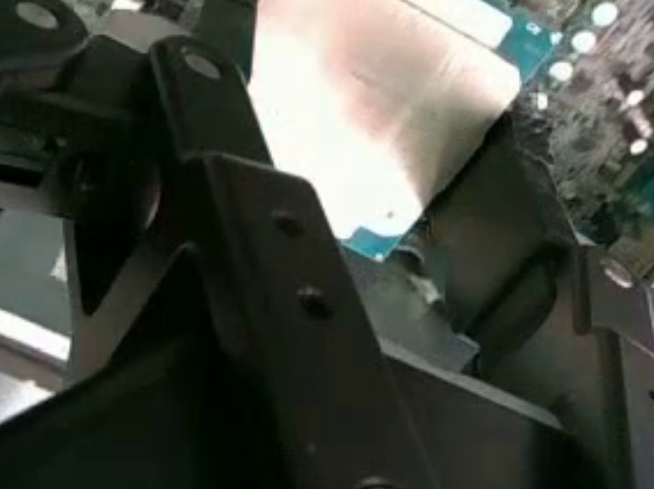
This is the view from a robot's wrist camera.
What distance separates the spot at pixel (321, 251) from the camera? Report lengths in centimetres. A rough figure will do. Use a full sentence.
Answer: The spot at pixel (321, 251) is at a depth of 9 centimetres.
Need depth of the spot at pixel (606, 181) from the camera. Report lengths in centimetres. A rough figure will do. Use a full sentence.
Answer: From the lens, the spot at pixel (606, 181) is about 37 centimetres away.
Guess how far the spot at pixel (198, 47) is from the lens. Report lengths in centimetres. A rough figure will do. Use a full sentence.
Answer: The camera is separated from the spot at pixel (198, 47) by 11 centimetres.
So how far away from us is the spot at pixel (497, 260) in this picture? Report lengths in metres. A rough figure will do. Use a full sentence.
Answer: Seen from the camera, the spot at pixel (497, 260) lies at a depth of 0.14 metres.
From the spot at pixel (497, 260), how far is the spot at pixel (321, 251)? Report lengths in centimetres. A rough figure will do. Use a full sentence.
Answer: distance from the spot at pixel (497, 260) to the spot at pixel (321, 251) is roughly 6 centimetres
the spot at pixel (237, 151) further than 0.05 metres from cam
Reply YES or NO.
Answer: YES
